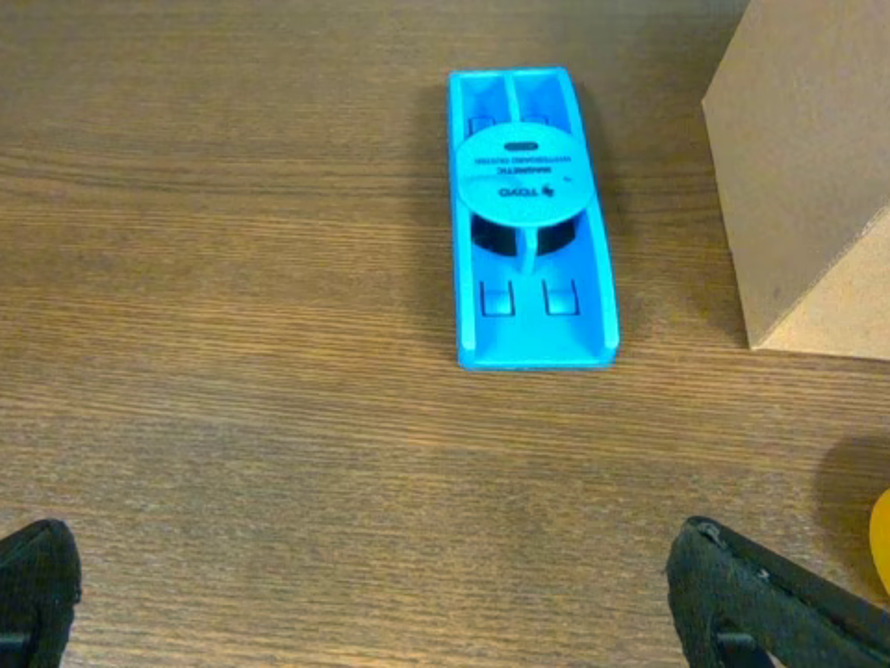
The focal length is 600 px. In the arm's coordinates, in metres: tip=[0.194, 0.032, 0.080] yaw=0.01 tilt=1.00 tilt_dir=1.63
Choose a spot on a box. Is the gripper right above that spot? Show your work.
Box: pixel (837, 102)
Spot straight below the gripper: (398, 617)
Gap right in the picture ≈ 0.130 m
Gap up in the picture ≈ 0.127 m
Picture right, in the arm's axes = (cos(yaw), sin(yaw)) = (cos(0.01), sin(0.01)) = (1.000, 0.010)
Picture up, in the arm's axes = (-sin(yaw), cos(yaw)) = (-0.010, 1.000)
Move = gap right * picture right + gap up * picture up = 0.130 * (1.000, 0.010) + 0.127 * (-0.010, 1.000) = (0.129, 0.128) m
Target = tip + move = (0.194, 0.032) + (0.129, 0.128) = (0.323, 0.160) m
Length of the move = sqrt(0.129^2 + 0.128^2) = 0.182 m
Lined up (within 0.02 m)? 0.182 >= 0.02, so no
